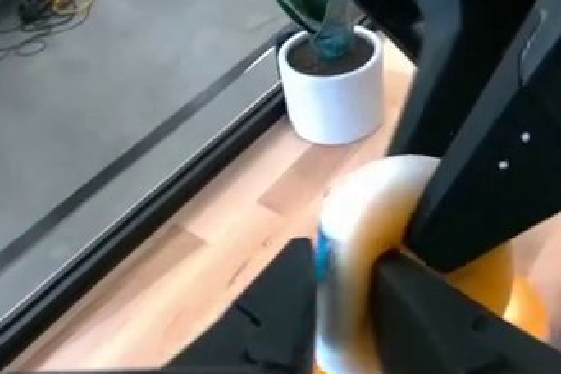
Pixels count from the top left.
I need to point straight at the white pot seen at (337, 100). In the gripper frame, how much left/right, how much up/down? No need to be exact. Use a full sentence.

To line the gripper up with the white pot seen at (337, 100) in its own frame, it should move 0.02m right and 0.04m down.

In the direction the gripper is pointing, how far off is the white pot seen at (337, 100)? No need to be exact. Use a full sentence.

Ignoring sideways offset, the white pot is ahead of the fingertips along the tool axis by 0.36m.

